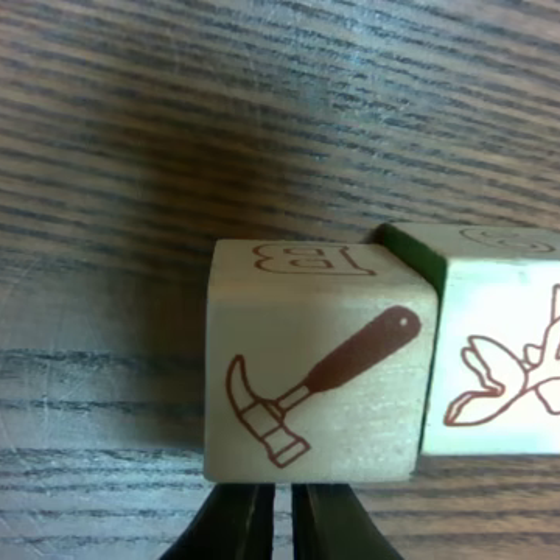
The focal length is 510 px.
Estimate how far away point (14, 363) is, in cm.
9.4
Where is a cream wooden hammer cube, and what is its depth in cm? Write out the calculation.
Location: (316, 381)
Endpoints: (208, 360), (429, 364)
Size in the image = √((429 − 208)² + (364 − 360)²) = 221 px
True size ≈ 2.8 cm
Depth = focal length × true size / size in the image = 510 × 2.8 / 221 = 6.5 cm
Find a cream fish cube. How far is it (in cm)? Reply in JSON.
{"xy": [534, 358], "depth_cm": 6.8}
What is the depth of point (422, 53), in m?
0.087
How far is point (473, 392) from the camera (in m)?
0.069
